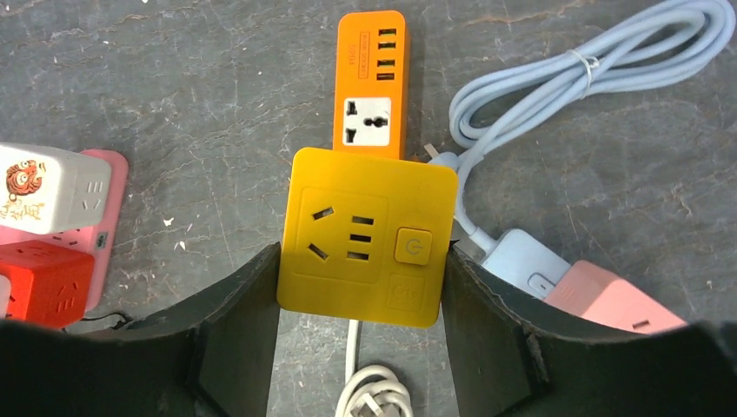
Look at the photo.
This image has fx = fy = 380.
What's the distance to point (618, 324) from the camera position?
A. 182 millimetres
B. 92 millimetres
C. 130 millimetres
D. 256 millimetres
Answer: A.
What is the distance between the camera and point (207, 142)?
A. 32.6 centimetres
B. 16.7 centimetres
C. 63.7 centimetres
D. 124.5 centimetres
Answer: A.
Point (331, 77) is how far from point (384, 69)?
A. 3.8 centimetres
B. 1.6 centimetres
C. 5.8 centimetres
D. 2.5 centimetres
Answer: C.
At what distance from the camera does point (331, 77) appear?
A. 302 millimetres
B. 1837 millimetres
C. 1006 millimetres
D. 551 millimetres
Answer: A.
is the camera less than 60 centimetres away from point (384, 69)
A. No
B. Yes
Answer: B.
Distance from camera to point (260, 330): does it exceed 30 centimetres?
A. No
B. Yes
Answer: A.
